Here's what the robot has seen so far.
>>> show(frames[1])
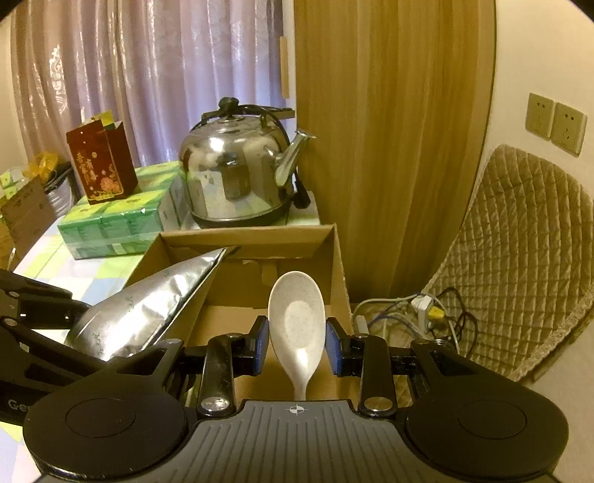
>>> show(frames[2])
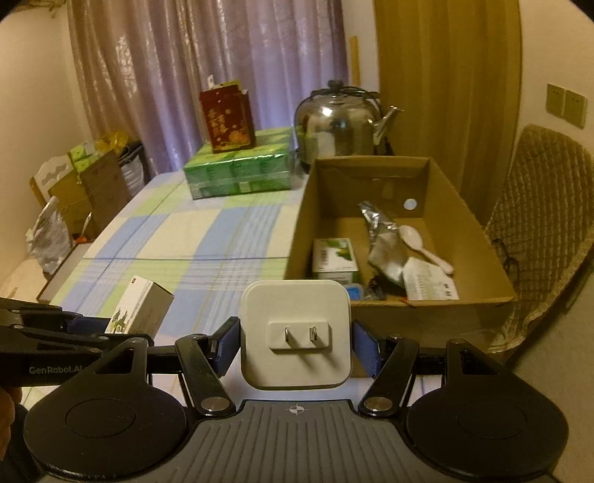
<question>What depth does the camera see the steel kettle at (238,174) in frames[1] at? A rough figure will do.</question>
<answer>476 millimetres</answer>
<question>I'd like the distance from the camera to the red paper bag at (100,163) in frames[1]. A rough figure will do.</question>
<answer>414 millimetres</answer>
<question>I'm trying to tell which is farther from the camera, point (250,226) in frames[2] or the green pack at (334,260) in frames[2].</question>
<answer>Point (250,226) in frames[2]</answer>
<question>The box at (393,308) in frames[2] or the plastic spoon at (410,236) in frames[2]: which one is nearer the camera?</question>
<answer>The box</answer>
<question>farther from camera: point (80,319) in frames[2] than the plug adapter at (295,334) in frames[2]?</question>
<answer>Yes</answer>
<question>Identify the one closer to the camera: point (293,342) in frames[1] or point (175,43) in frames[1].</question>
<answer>Point (293,342) in frames[1]</answer>
